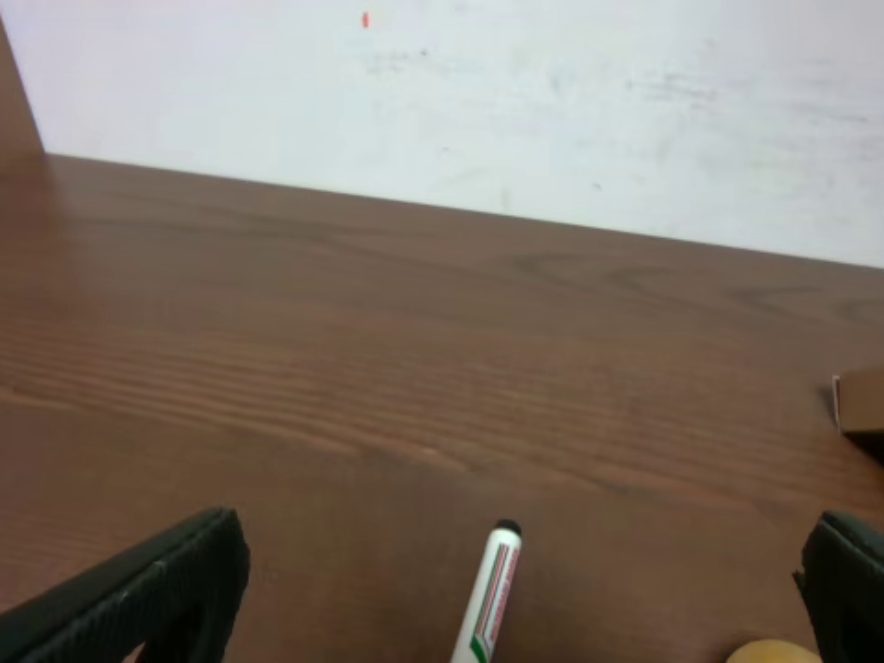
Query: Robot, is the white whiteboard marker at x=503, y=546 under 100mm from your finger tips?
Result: nope
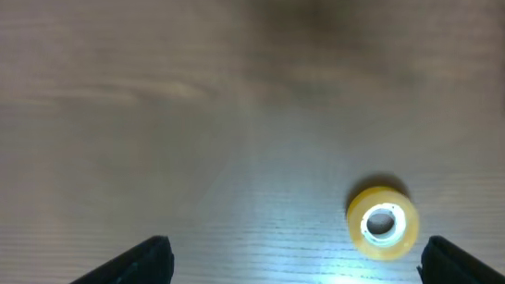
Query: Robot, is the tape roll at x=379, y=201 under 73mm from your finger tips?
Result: nope
